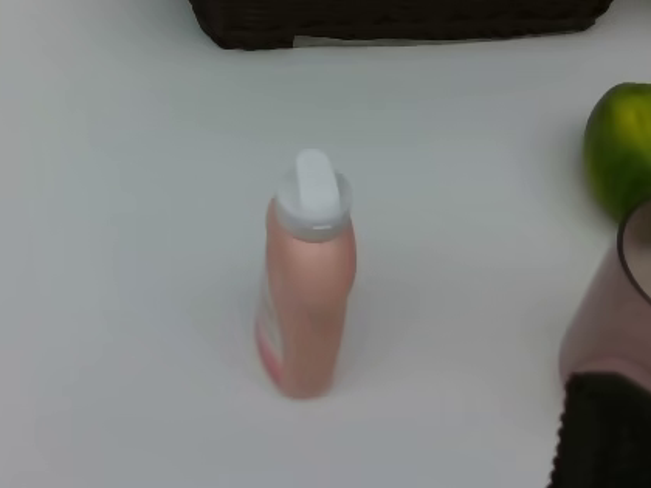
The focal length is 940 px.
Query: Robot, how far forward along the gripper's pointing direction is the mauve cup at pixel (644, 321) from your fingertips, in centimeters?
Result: 18.4 cm or so.
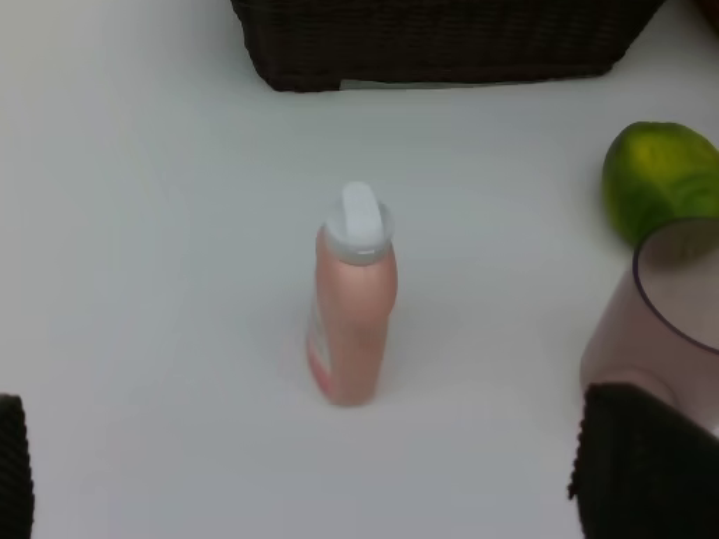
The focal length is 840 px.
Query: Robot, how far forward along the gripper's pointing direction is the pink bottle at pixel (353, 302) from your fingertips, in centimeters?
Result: 19.7 cm or so.
